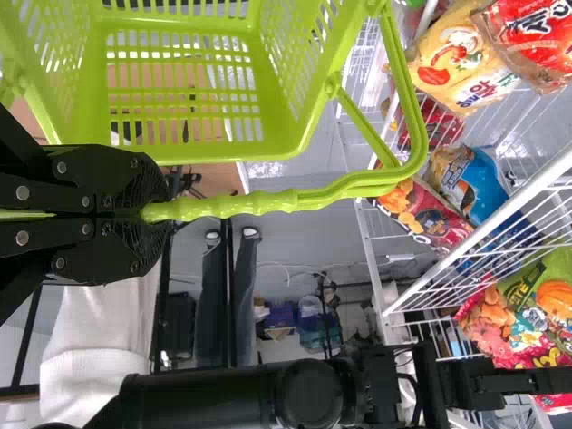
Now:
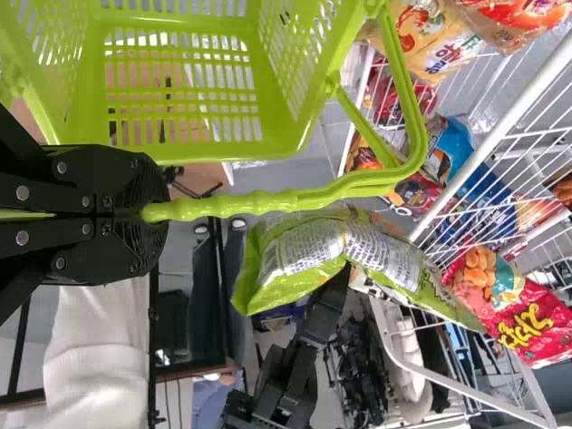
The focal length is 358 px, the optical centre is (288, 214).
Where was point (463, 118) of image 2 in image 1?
[490, 150]
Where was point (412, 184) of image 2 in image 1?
[434, 214]
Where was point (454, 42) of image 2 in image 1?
[490, 78]
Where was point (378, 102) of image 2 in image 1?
[405, 127]
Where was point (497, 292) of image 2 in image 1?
[516, 332]
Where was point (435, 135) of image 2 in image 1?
[460, 166]
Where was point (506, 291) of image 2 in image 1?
[526, 332]
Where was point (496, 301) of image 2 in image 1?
[514, 341]
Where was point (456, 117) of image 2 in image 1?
[482, 148]
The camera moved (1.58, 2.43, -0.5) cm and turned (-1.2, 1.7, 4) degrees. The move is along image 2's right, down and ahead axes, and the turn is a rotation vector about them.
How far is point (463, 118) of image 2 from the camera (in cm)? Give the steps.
Match in image 1: (490, 150)
Lens distortion: small
With the camera's turn undone = (490, 150) rotated by (1.2, -1.7, -4) degrees = (472, 130)
Parallax in y = 130 − 118 = 12 px
Pixels from centre = 130 − 214 = -84 px
Depth = (focal length × move down − pixels from centre × move ahead) / parallax = (358 × 2.43 − (-84) × (-0.5)) / 12 = (869.94 − 42) / 12 = 827.94 / 12 = 69.0 cm
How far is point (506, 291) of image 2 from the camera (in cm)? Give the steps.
Match in image 1: (526, 332)
Lens distortion: small
With the camera's turn undone = (526, 332) rotated by (1.2, -1.7, -4) degrees = (517, 306)
Parallax in y = 306 − 291 = 15 px
Pixels from centre = 306 − 214 = 92 px
Depth = (focal length × move down − pixels from centre × move ahead) / parallax = (358 × 2.43 − 92 × (-0.5)) / 15 = (869.94 − (-46)) / 15 = 915.94 / 15 = 61.1 cm
